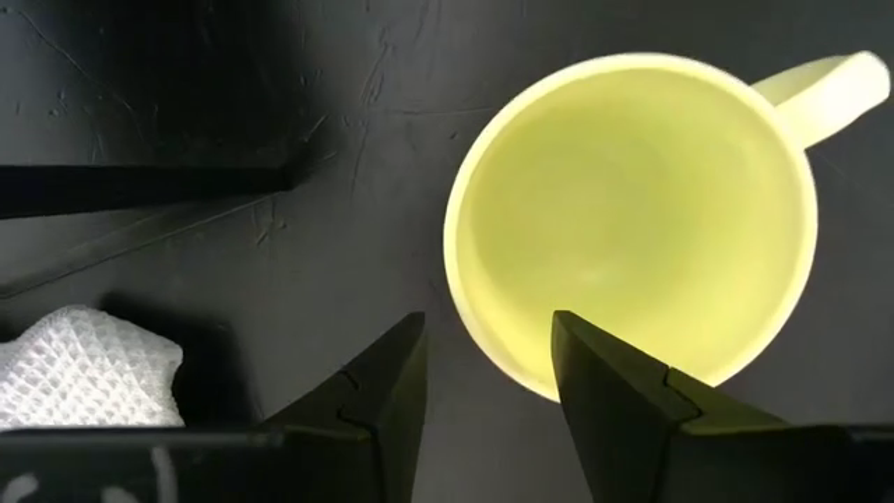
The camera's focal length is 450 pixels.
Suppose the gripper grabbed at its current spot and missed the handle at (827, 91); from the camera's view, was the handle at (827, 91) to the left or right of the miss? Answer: right
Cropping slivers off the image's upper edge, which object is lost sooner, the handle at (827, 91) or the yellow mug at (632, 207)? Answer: the handle
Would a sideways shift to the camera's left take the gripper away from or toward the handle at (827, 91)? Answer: away from
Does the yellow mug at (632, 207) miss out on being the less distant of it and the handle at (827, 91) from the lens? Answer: yes
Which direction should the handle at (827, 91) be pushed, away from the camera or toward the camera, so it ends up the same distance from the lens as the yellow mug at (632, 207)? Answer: away from the camera
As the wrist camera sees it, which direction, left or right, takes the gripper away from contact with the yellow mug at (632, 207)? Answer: left
